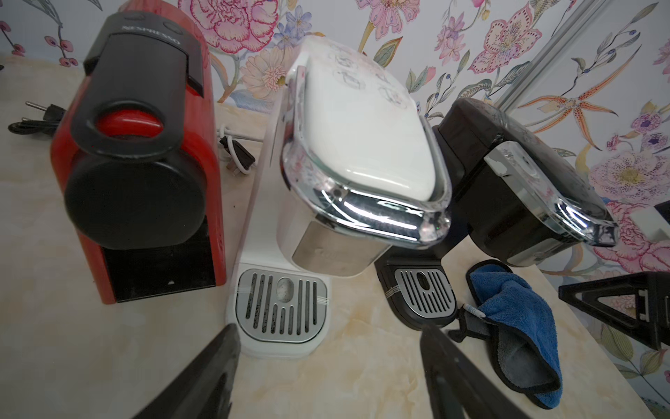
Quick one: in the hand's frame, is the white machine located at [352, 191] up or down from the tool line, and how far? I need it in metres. 0.05 m up.
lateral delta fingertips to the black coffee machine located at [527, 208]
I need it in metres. 0.18 m to the right.
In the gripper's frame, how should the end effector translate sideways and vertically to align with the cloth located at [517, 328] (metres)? 0.26 m to the right; 0.20 m down.
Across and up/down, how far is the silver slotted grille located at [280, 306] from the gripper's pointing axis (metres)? 0.06 m to the left; 0.12 m down.
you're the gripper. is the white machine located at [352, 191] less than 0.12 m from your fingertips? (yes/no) Yes.
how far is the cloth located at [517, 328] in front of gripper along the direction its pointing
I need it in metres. 0.15 m.
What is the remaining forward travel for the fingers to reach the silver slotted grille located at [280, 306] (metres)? 0.12 m.
